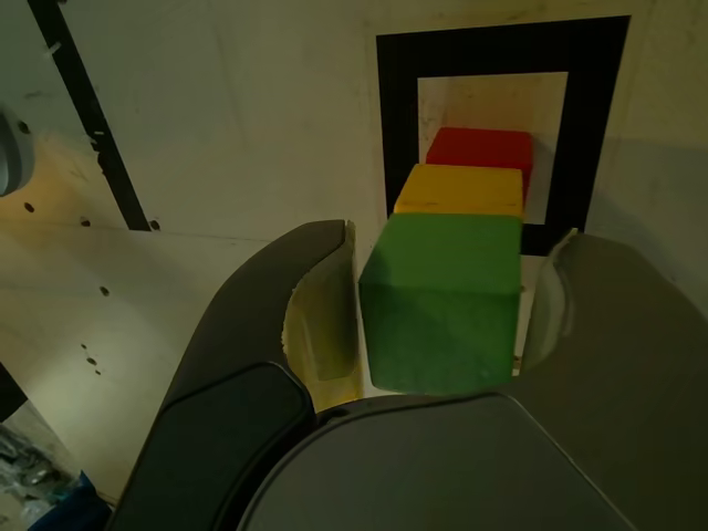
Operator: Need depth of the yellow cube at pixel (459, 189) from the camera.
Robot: Maybe 141 millimeters.
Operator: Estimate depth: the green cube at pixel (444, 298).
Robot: Looks like 101 millimeters.
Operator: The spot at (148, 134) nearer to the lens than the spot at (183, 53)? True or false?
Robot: False.
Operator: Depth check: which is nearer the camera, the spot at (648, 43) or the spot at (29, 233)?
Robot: The closer one is the spot at (648, 43).
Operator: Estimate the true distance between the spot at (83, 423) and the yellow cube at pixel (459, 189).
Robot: Straight line: 569 millimeters.
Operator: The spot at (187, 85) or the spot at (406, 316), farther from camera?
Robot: The spot at (187, 85) is further away.
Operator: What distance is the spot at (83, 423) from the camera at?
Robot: Somewhere near 523 millimeters.
